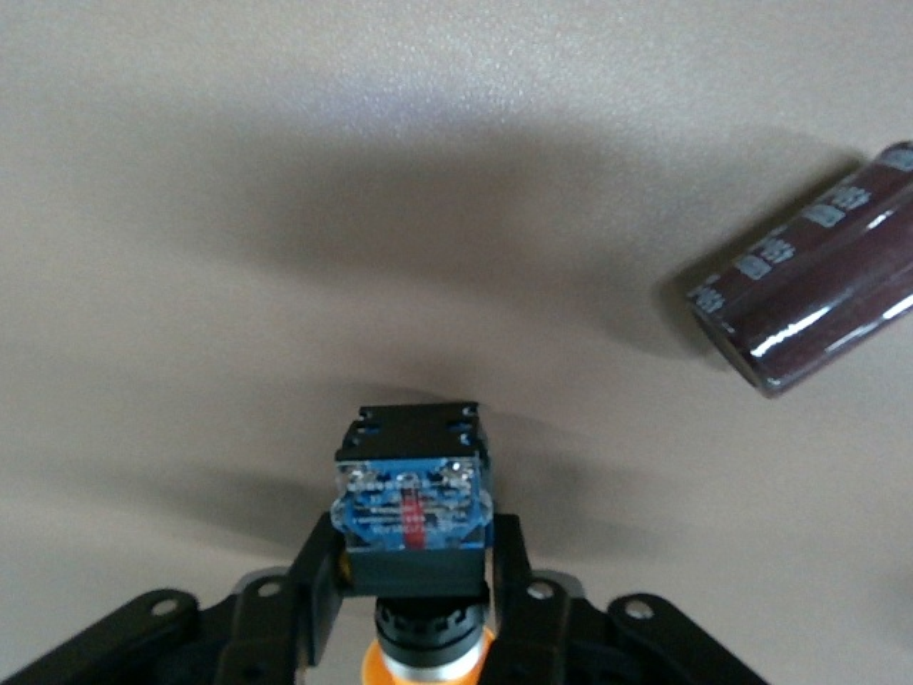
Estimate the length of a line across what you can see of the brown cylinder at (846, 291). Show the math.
Real size: about 2.8 cm
Opposite edges: (794, 216), (875, 332)
Apparent size = sqrt((875 - 794)^2 + (332 - 216)^2) = 141 px
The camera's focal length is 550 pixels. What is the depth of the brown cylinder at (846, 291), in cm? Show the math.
Depth = focal length * real size / apparent size = 550 * 2.8 / 141 = 10.9 cm
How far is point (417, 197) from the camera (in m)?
0.130
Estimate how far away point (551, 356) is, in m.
0.141
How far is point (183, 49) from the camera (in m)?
0.120
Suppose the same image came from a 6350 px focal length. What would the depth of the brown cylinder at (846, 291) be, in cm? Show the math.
Depth = focal length * real size / apparent size = 6350 * 2.8 / 141 = 126.1 cm
